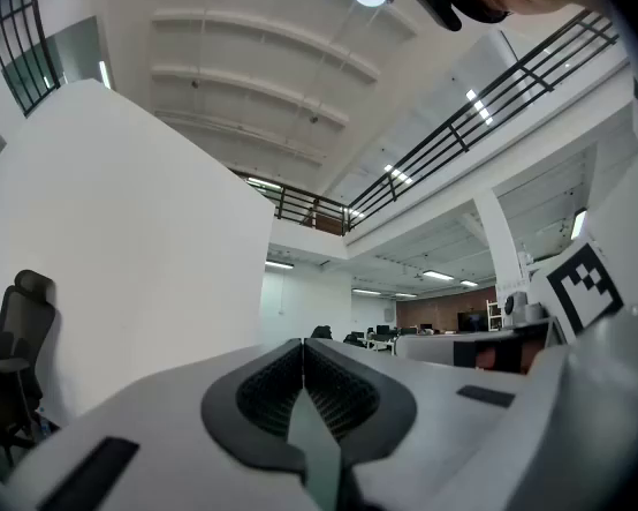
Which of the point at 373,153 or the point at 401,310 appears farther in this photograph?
the point at 401,310

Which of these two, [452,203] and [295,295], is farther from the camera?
[295,295]

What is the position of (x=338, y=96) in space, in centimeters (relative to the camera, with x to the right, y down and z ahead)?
(61.3, -429.1, 373.6)

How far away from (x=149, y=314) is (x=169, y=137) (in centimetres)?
140.1

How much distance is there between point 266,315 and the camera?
376.0cm

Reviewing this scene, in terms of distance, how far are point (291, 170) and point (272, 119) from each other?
6.546ft

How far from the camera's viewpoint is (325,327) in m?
3.61

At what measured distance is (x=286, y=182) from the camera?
21.632ft

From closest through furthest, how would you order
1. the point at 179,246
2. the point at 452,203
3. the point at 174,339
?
the point at 174,339 → the point at 179,246 → the point at 452,203

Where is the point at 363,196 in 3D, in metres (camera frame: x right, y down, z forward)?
(0.989, -1.290, 3.699)

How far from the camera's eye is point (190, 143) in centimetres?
106.2

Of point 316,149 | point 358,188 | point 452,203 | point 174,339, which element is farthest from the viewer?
point 358,188

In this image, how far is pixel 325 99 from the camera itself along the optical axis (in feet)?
12.55

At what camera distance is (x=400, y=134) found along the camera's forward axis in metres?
4.59

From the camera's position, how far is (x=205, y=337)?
819 millimetres

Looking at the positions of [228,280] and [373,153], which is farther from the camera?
[373,153]

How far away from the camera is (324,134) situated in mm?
4752

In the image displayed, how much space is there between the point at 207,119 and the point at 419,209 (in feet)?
19.88

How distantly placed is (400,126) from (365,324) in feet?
22.06

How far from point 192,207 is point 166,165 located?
0.46 metres

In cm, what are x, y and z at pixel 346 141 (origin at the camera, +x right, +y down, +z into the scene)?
(83.5, -328.8, 450.0)

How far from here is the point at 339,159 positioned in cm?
477.4

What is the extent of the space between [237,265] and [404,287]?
6535mm
